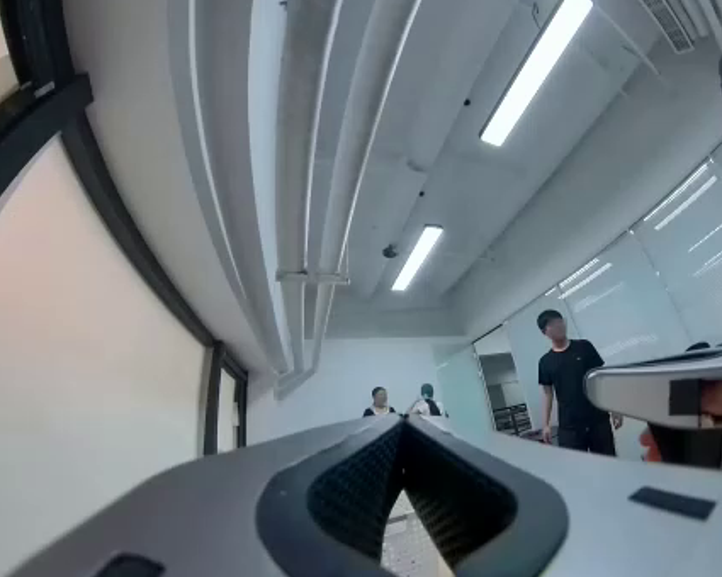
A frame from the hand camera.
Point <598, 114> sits 1.67 m from the camera.
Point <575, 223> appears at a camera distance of 2.26 m.
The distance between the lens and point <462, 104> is 1.68 m.
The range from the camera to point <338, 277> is 1.48 m.
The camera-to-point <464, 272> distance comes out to 4.17 m.
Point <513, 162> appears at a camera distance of 2.31 m.
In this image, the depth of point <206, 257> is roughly 0.95 m.
